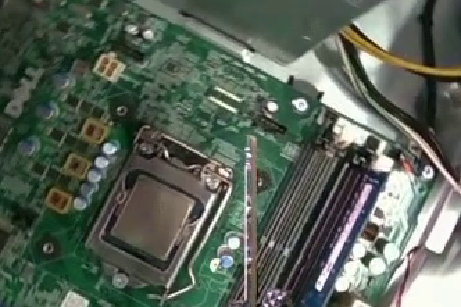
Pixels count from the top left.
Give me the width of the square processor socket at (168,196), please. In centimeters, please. 5.0
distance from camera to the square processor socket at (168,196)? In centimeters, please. 26.3
